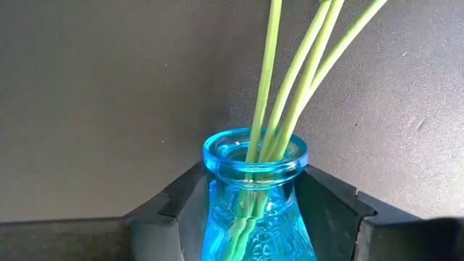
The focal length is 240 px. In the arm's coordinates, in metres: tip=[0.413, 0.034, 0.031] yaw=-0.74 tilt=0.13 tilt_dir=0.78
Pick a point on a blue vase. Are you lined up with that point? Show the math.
Blue vase: pixel (255, 231)
Where the gripper would land: (258, 171)
Offset right in the image: about -0.004 m
Offset up in the image: about -0.017 m
Image right, in the arm's axes = (cos(yaw), sin(yaw)) = (cos(-0.74), sin(-0.74)) = (0.738, -0.674)
Image up, in the arm's axes = (-sin(yaw), cos(yaw)) = (0.674, 0.738)
Move = offset right * image right + offset up * image up = -0.004 * (0.738, -0.674) + (-0.017) * (0.674, 0.738) = (-0.014, -0.010) m
Goal = tip + move = (0.413, 0.034) + (-0.014, -0.010) = (0.399, 0.024) m
Length of the move = sqrt((-0.014)^2 + (-0.010)^2) = 0.017 m
Lined up (within 0.02 m)? 0.017 < 0.02, so yes
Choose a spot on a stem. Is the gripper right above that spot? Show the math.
Stem: pixel (300, 61)
Where the gripper would land: (258, 171)
Offset right in the image: about 0.021 m
Offset up in the image: about 0.051 m
Image right, in the arm's axes = (cos(yaw), sin(yaw)) = (cos(-0.74), sin(-0.74)) = (0.738, -0.674)
Image up, in the arm's axes = (-sin(yaw), cos(yaw)) = (0.674, 0.738)
Move = offset right * image right + offset up * image up = 0.021 * (0.738, -0.674) + 0.051 * (0.674, 0.738) = (0.050, 0.023) m
Goal = tip + move = (0.413, 0.034) + (0.050, 0.023) = (0.463, 0.057) m
Length of the move = sqrt(0.050^2 + 0.023^2) = 0.055 m
Lined up (within 0.02 m)? 0.055 >= 0.02, so no
